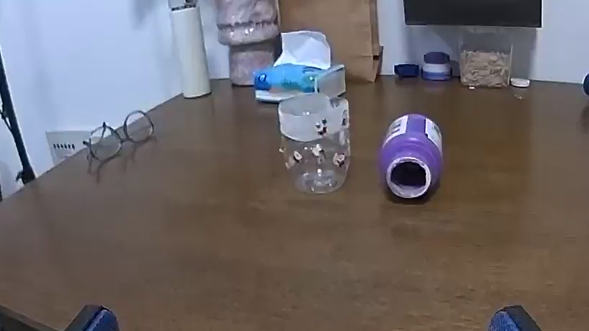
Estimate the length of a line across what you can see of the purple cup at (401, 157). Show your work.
Real size: about 6.3 cm
Edges: (378, 157), (443, 157)
Size in pixels = 443 - 378 = 65 px
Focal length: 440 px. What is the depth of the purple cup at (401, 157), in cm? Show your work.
Depth = focal length * real size / size in pixels = 440 * 6.3 / 65 = 42.6 cm
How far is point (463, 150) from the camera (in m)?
0.526
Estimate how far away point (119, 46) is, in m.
1.130
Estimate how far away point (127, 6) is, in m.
1.067
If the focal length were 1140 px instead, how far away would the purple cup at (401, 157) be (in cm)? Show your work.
Depth = focal length * real size / size in pixels = 1140 * 6.3 / 65 = 110.5 cm
